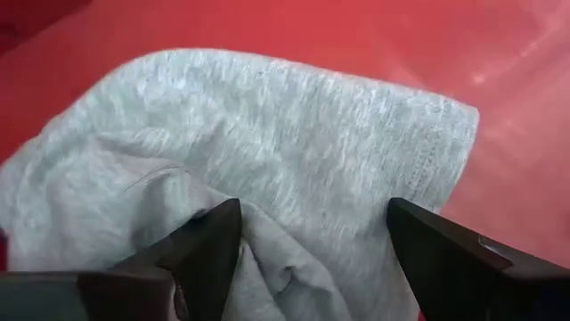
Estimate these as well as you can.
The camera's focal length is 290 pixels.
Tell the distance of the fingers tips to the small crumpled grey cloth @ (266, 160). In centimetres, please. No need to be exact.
3 centimetres

